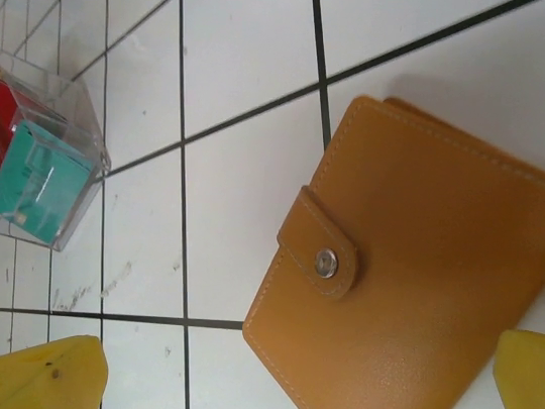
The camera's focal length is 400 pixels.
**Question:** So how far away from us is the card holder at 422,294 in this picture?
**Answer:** ~11.1 centimetres

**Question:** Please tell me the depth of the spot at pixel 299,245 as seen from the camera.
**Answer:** ~13.9 centimetres

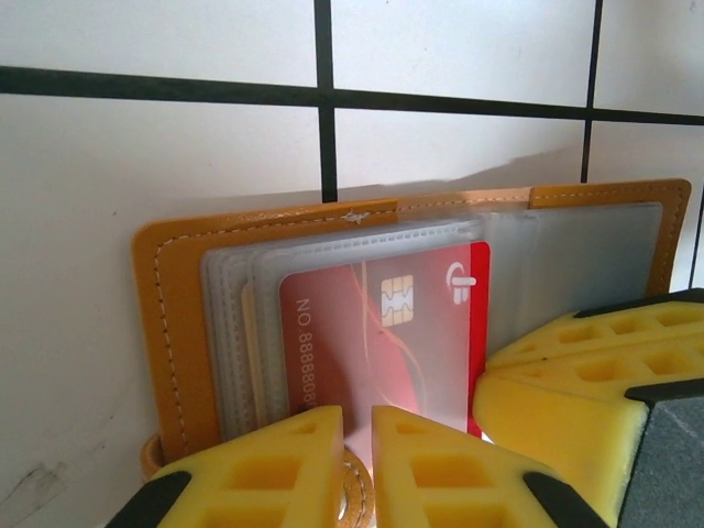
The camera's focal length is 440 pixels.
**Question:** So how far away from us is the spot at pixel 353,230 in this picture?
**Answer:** ~9.6 centimetres

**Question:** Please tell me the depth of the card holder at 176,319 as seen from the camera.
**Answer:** ~8.0 centimetres

